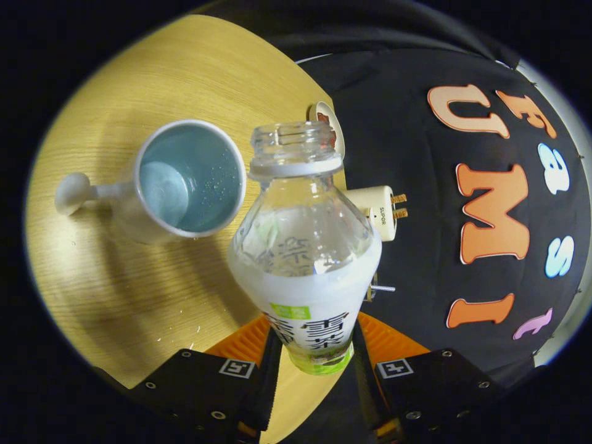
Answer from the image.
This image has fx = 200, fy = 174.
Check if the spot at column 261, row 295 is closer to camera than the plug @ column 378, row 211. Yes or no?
Yes
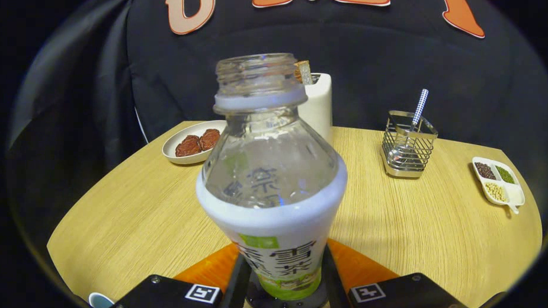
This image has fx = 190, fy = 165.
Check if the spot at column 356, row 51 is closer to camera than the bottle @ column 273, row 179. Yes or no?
No
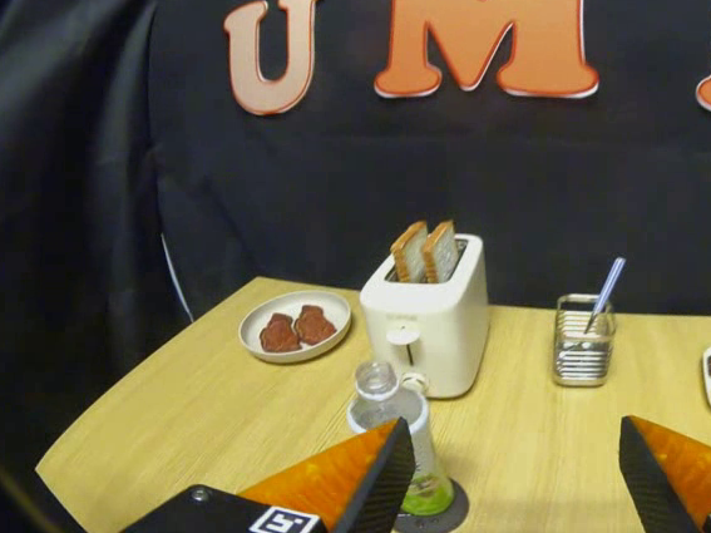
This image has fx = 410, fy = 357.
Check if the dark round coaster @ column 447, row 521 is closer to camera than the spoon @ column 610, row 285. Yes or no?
Yes
